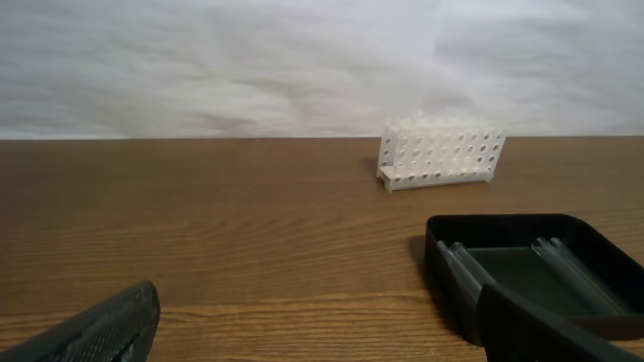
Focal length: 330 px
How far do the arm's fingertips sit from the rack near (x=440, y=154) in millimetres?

about 411 millimetres

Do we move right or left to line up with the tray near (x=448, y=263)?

right

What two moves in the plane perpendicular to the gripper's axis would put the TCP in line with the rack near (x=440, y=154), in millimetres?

right 165 millimetres, down 95 millimetres

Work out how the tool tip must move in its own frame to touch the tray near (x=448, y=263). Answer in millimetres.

right 116 millimetres, down 124 millimetres, forward 165 millimetres

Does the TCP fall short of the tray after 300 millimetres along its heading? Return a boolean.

false

